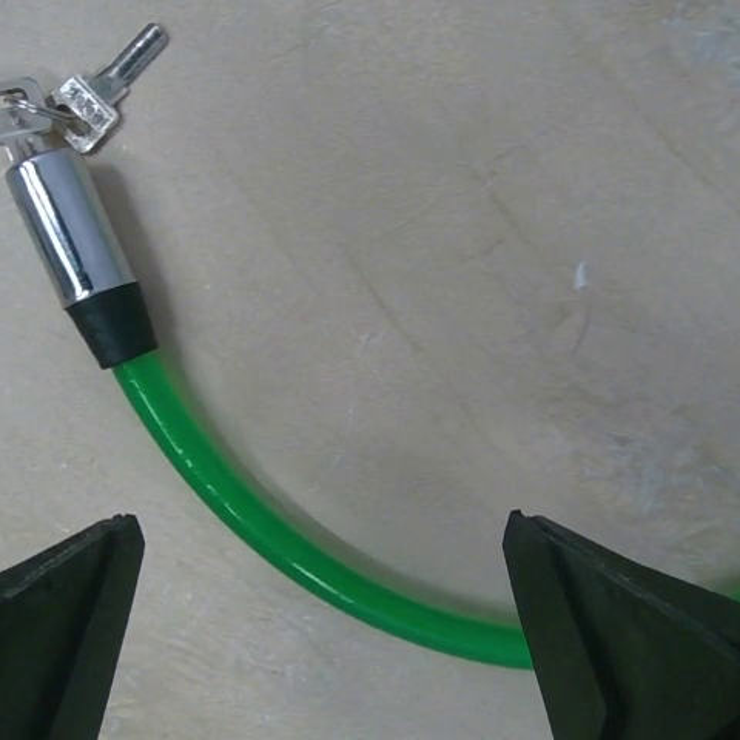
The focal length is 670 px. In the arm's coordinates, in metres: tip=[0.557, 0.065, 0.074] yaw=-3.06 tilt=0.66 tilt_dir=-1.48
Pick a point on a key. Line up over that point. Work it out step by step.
Key: at (91, 96)
Where the gripper would land: (322, 483)
Offset right in the picture ~ -0.066 m
Offset up in the picture ~ 0.113 m
Picture right, in the arm's axes = (cos(yaw), sin(yaw)) = (cos(-3.06), sin(-3.06)) = (-0.997, -0.082)
Picture up, in the arm's axes = (-sin(yaw), cos(yaw)) = (0.082, -0.997)
Move = offset right * picture right + offset up * picture up = -0.066 * (-0.997, -0.082) + 0.113 * (0.082, -0.997) = (0.075, -0.107) m
Target = tip + move = (0.557, 0.065) + (0.075, -0.107) = (0.632, -0.042) m
Distance to move = sqrt(0.075**2 + (-0.107)**2) = 0.131 m
Lined up already (within 0.02 m)? 0.131 >= 0.02, so no
